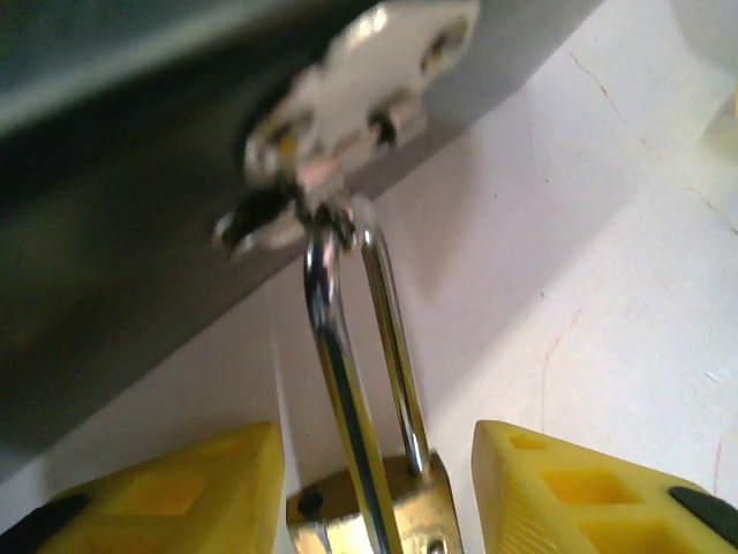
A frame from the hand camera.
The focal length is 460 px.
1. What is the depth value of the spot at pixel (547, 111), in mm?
The depth is 151 millimetres.
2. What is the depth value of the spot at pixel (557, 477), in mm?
The depth is 70 millimetres.
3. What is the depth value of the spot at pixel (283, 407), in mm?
The depth is 100 millimetres.
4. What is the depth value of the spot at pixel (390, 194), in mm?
The depth is 122 millimetres.
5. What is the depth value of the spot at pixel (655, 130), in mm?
The depth is 167 millimetres.
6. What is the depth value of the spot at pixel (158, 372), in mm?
The depth is 93 millimetres.
